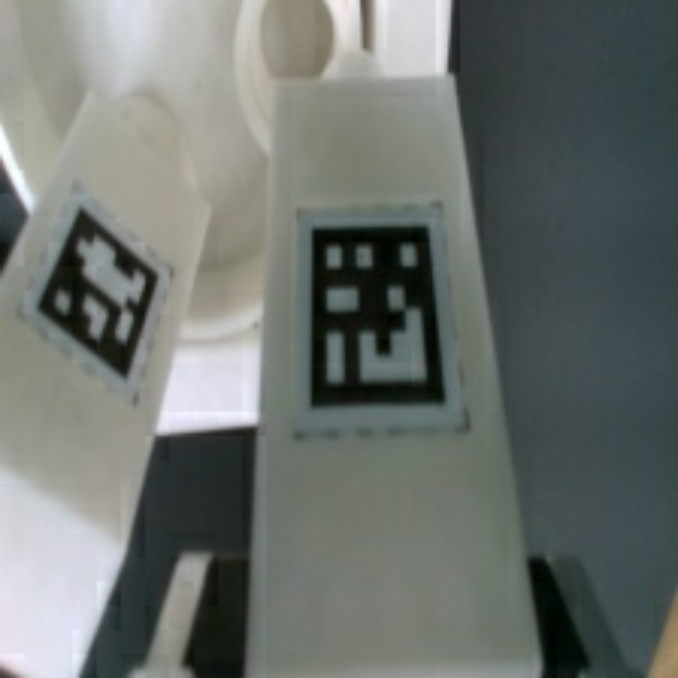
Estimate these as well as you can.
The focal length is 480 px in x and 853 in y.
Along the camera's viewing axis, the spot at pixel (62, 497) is 9.5 cm out.
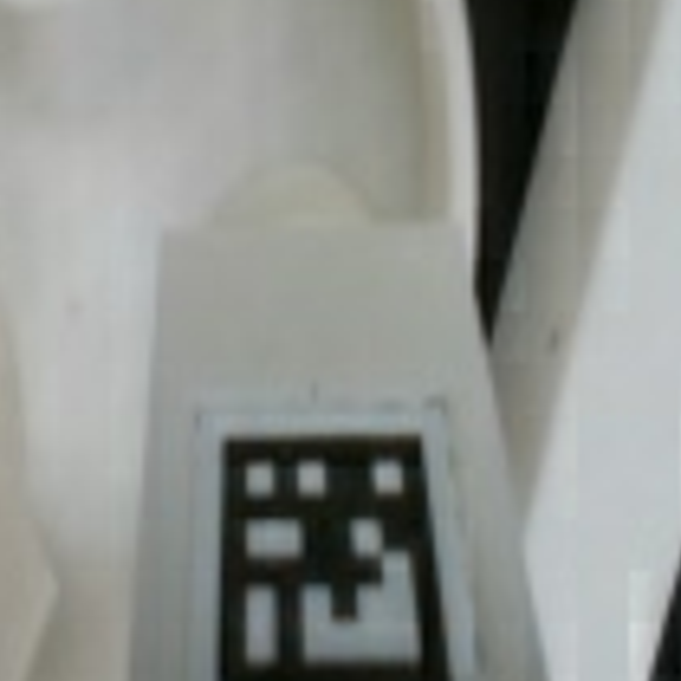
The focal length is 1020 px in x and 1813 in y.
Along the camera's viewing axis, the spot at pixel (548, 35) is 15.8 cm out.
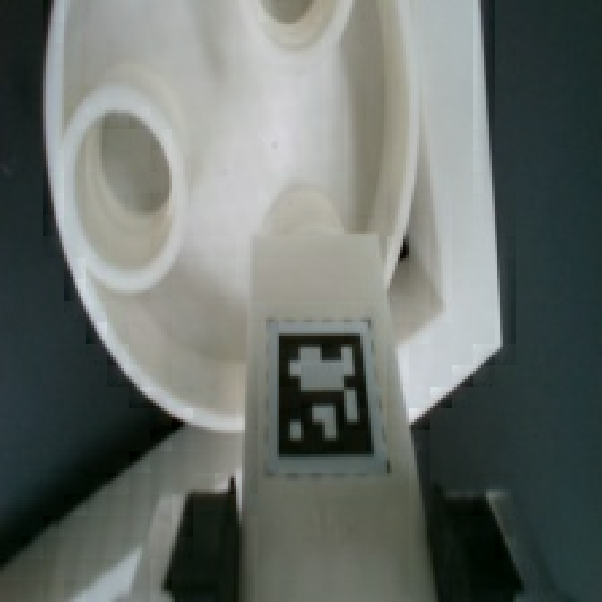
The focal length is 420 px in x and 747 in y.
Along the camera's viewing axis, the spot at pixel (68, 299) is 14.9 cm out.
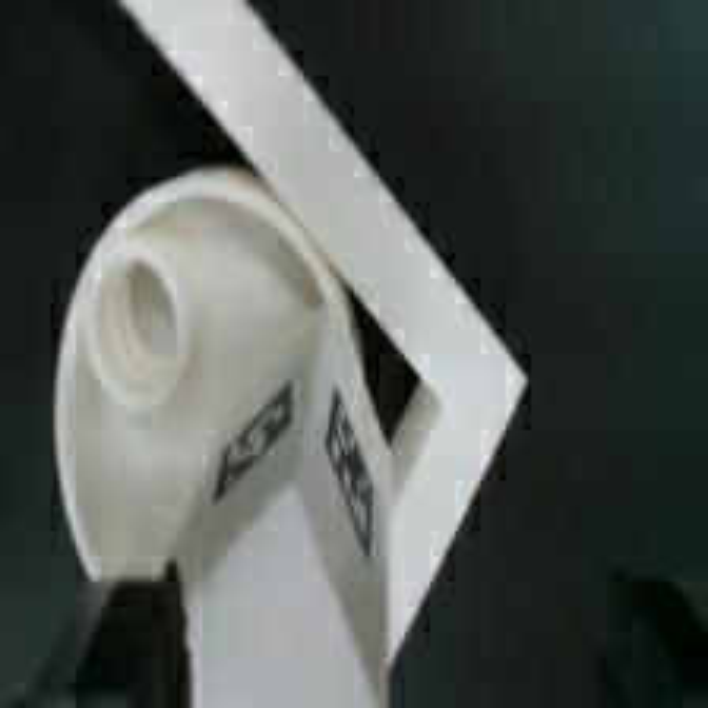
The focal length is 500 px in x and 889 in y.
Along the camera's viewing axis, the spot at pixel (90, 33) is 17.0 cm out.
